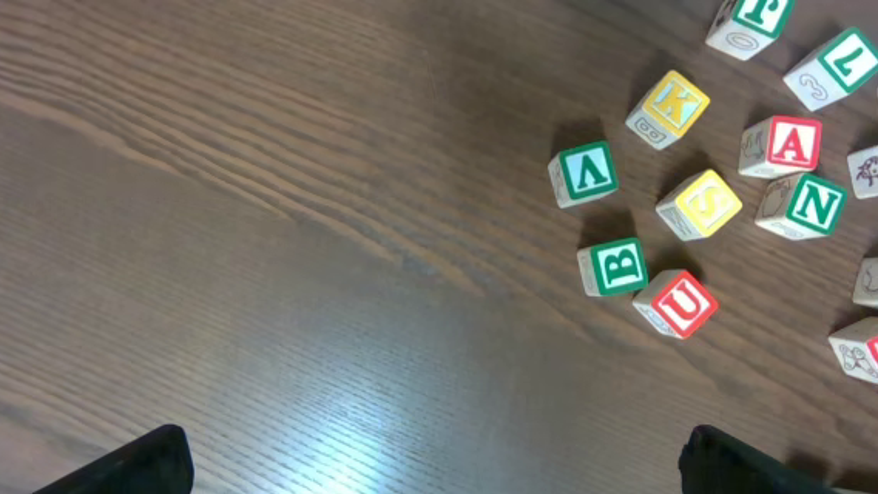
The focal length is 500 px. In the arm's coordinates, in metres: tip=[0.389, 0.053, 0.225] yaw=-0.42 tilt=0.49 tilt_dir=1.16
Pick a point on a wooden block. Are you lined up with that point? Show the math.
Wooden block: at (672, 107)
Where the gripper would land: (431, 341)
Gap right in the picture ~ 0.142 m
Gap up in the picture ~ 0.142 m
Picture right, in the arm's axes = (cos(yaw), sin(yaw)) = (cos(-0.42), sin(-0.42)) = (0.913, -0.408)
Picture up, in the arm's axes = (-sin(yaw), cos(yaw)) = (0.408, 0.913)
Move = gap right * picture right + gap up * picture up = 0.142 * (0.913, -0.408) + 0.142 * (0.408, 0.913) = (0.188, 0.072) m
Target = tip + move = (0.389, 0.053) + (0.188, 0.072) = (0.577, 0.125) m
Distance to move = sqrt(0.188**2 + 0.072**2) = 0.201 m
Lined up (within 0.02 m)? 0.201 >= 0.02, so no
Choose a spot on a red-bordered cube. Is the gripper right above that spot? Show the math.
Red-bordered cube: at (676, 303)
Where the gripper would land: (431, 341)
Gap right in the picture ~ 0.145 m
Gap up in the picture ~ 0.026 m
Picture right, in the arm's axes = (cos(yaw), sin(yaw)) = (cos(-0.42), sin(-0.42)) = (0.913, -0.408)
Picture up, in the arm's axes = (-sin(yaw), cos(yaw)) = (0.408, 0.913)
Move = gap right * picture right + gap up * picture up = 0.145 * (0.913, -0.408) + 0.026 * (0.408, 0.913) = (0.143, -0.035) m
Target = tip + move = (0.389, 0.053) + (0.143, -0.035) = (0.532, 0.018) m
Distance to move = sqrt(0.143**2 + (-0.035)**2) = 0.147 m
Lined up (within 0.02 m)? 0.147 >= 0.02, so no
